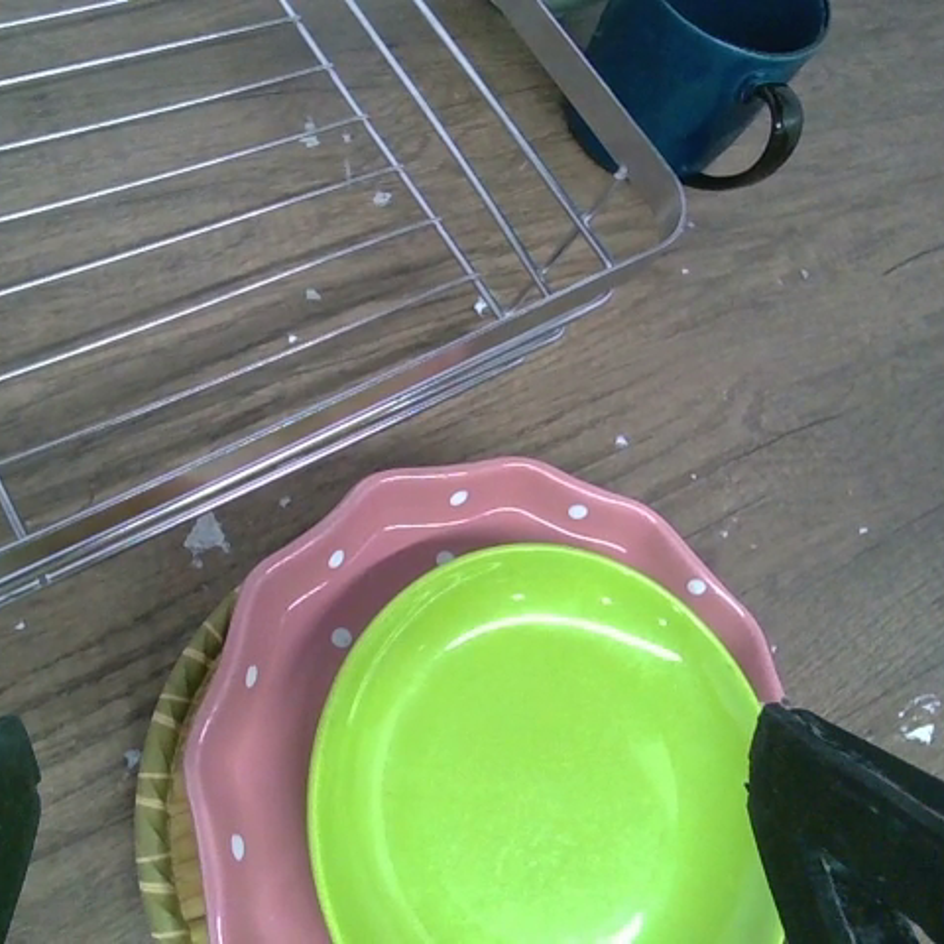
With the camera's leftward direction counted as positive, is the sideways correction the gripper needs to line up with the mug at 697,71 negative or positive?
Negative
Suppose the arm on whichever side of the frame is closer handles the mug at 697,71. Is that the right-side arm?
Yes
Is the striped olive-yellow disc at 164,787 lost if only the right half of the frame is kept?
Yes
